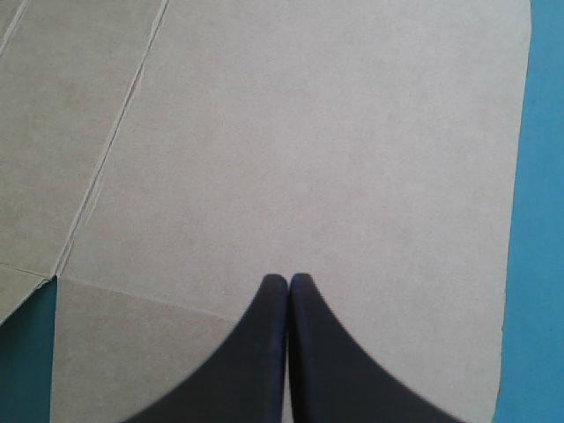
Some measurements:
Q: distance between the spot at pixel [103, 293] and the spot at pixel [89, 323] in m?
0.018 m
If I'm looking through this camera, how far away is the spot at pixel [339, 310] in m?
0.280 m
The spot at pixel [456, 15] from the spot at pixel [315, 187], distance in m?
0.193 m
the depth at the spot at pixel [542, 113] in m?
0.339 m
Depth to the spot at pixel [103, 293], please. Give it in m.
0.269 m
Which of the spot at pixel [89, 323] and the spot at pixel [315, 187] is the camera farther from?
the spot at pixel [315, 187]
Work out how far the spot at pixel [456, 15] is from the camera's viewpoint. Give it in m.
0.359 m
